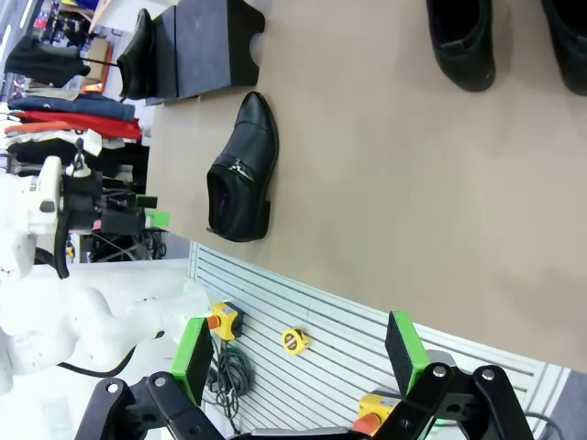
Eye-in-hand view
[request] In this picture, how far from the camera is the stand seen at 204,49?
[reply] 609 millimetres
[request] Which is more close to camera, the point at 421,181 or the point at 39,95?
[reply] the point at 421,181
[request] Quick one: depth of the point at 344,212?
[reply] 481 millimetres
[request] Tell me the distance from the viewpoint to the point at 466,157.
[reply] 354 millimetres
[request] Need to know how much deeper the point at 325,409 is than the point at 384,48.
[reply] 251 millimetres
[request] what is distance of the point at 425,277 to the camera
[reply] 394 millimetres
